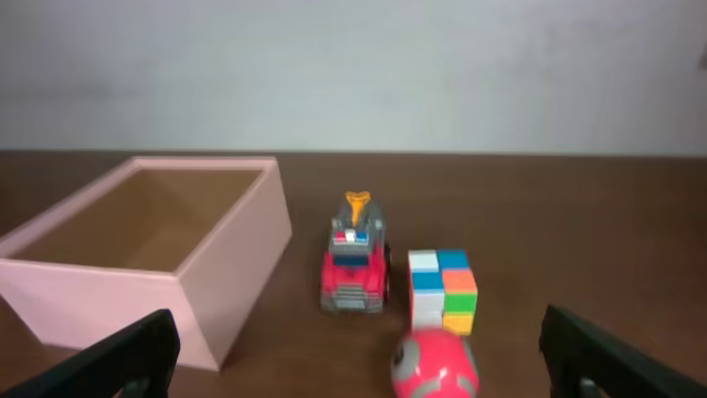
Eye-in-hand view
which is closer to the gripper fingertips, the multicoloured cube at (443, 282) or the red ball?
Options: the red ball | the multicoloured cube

the red ball

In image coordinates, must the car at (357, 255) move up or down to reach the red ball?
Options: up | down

down

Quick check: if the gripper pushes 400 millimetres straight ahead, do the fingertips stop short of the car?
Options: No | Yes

No

